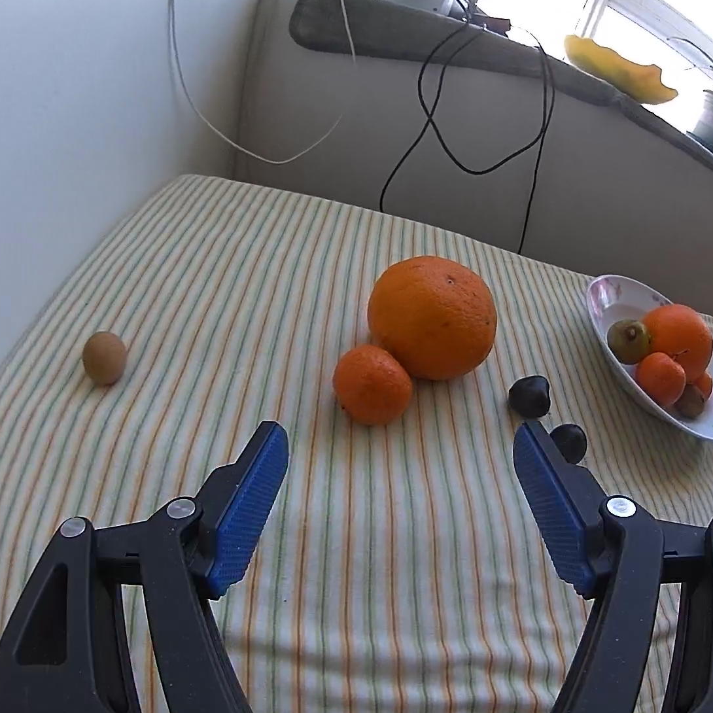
Approaching the small mandarin located at x=373, y=385 to sweep it over to the small brown fruit located at x=104, y=358: come at it from the right or left, in camera terms?
Answer: right
If the small brown fruit located at x=104, y=358 were turned to face away from the small mandarin located at x=373, y=385, which way would it face in the image, right or left?
Answer: left
